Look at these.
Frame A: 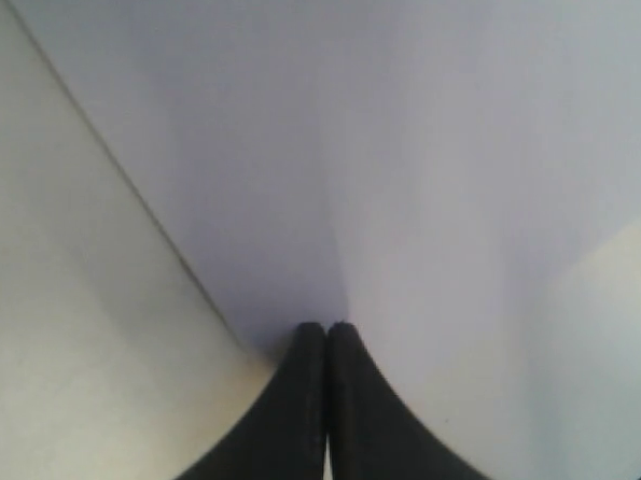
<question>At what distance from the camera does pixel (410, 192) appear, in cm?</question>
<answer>Close to 12.4 centimetres.</answer>
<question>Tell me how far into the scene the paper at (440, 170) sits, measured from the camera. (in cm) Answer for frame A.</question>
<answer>It's about 12.6 centimetres away.</answer>
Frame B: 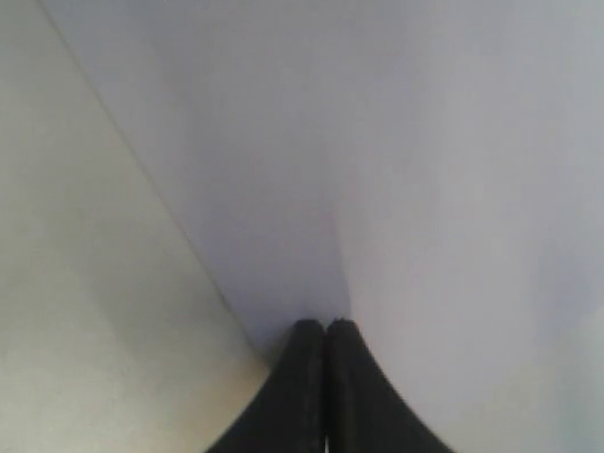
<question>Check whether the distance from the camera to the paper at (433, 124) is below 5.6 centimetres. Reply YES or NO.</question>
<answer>NO</answer>
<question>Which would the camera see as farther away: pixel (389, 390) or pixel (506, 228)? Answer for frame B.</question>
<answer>My answer is pixel (506, 228).</answer>
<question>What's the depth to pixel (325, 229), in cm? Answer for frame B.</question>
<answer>About 11.6 centimetres from the camera.</answer>
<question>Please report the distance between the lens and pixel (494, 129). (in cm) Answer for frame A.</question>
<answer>I'd estimate 12.9 centimetres.</answer>
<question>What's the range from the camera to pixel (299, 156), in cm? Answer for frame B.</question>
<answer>About 10.8 centimetres from the camera.</answer>
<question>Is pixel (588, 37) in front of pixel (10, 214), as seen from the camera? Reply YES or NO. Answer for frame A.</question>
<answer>NO</answer>
